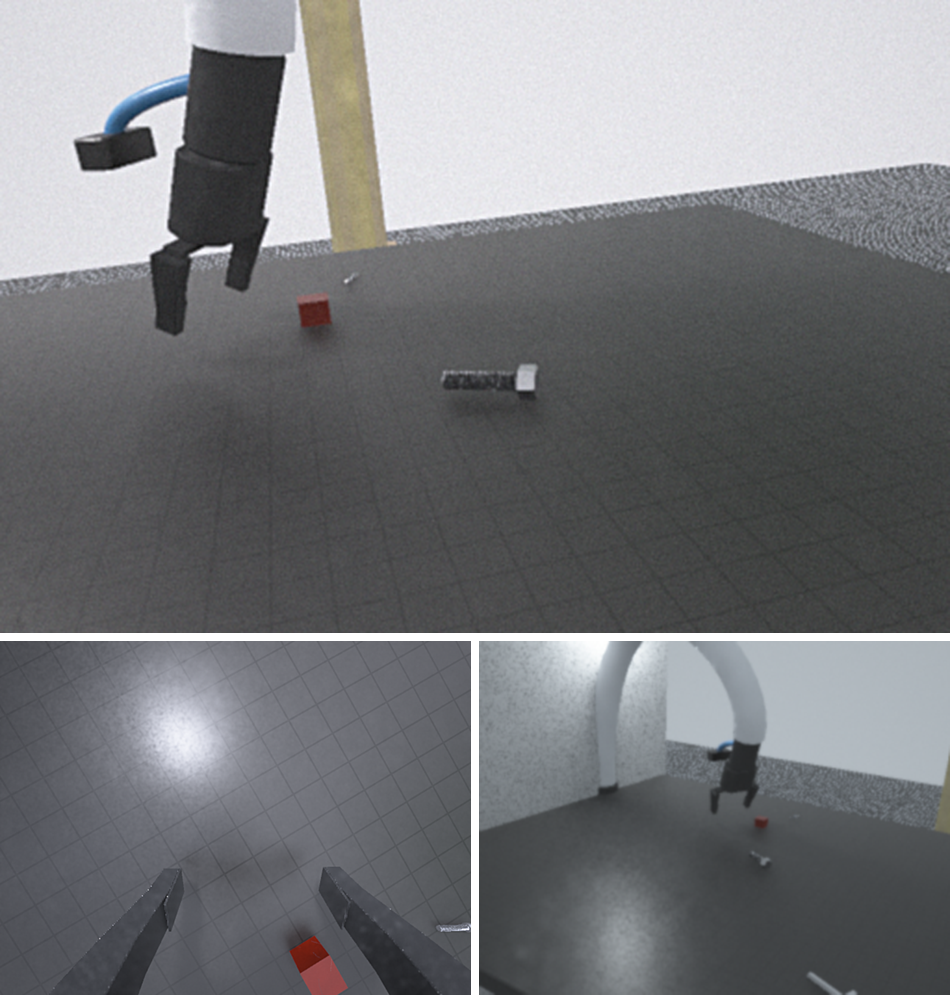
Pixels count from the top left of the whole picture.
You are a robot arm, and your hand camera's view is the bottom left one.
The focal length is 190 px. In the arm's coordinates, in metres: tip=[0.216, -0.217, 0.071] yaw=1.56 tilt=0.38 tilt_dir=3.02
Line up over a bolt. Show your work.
Bolt: at (454, 927)
Going straight down, the gripper lands at: (246, 867)
Offset right in the picture ≈ 0.158 m
Offset up in the picture ≈ -0.047 m
Picture right, in the arm's axes = (cos(yaw), sin(yaw)) = (cos(1.56), sin(1.56)) = (0.011, 1.000)
Picture up, in the arm's axes = (-sin(yaw), cos(yaw)) = (-1.000, 0.011)
Move = offset right × picture right + offset up × picture up = 0.158 × (0.011, 1.000) + (-0.047) × (-1.000, 0.011) = (0.049, 0.157) m
New position = tip + move = (0.216, -0.217) + (0.049, 0.157) = (0.265, -0.060) m
Length of the move = √(0.049² + 0.157²) = 0.164 m
Lined up already (within 0.02 m)? 0.164 ≥ 0.02, so no
